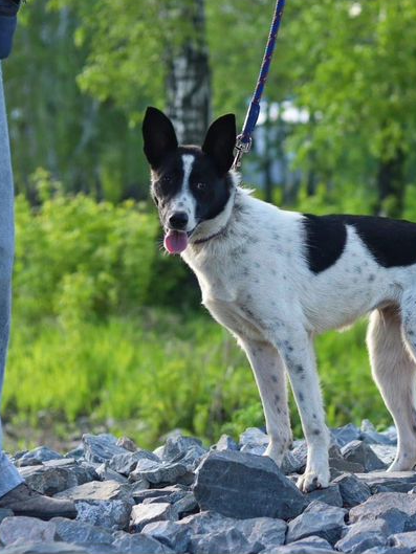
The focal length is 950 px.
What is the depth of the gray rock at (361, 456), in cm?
467.2
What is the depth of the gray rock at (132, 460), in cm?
452.7
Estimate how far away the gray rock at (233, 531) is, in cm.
336.3
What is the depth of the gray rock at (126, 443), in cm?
510.9
